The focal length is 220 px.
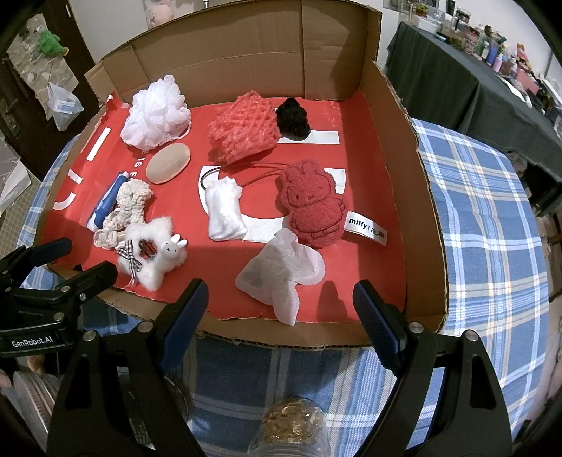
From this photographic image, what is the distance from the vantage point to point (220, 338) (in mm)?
102

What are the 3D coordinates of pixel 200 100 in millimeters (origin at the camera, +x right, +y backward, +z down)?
(-109, -251, -172)

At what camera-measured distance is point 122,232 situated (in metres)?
0.161

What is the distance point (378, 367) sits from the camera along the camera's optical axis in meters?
0.118

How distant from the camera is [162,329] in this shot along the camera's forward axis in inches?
2.59

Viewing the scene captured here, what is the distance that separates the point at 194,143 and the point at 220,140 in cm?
8.3

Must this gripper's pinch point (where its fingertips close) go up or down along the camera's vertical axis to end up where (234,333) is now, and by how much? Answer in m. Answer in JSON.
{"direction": "down", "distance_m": 0.023}

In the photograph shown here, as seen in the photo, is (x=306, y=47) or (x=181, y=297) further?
(x=306, y=47)

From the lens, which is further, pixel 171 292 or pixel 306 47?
pixel 306 47

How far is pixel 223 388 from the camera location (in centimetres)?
11.9

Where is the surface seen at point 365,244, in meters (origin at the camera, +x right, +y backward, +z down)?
(0.065, -0.155, 0.015)

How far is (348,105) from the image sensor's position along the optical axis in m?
0.226

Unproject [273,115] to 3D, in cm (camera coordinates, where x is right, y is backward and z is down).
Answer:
(-0.6, -18.3, -10.1)

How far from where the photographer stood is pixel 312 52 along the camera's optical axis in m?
0.182

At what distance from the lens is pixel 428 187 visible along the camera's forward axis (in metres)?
0.094

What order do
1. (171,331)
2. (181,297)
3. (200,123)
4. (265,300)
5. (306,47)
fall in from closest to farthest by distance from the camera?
(171,331), (181,297), (265,300), (306,47), (200,123)

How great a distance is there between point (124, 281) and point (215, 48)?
0.261 metres

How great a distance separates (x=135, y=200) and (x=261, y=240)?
120 millimetres

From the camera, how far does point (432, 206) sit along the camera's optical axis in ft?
0.294

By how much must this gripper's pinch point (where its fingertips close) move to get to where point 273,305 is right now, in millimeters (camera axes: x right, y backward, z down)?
(-5, -4, 16)

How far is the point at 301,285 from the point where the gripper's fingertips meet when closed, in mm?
25

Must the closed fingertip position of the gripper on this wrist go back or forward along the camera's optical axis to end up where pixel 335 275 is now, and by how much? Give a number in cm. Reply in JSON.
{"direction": "forward", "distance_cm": 2.0}

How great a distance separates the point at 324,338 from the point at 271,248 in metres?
0.072

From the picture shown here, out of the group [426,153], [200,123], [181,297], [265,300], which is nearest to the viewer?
[181,297]

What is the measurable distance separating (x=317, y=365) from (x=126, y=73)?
1.298 feet

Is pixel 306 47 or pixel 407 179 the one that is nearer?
pixel 407 179

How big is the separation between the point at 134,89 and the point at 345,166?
0.311m
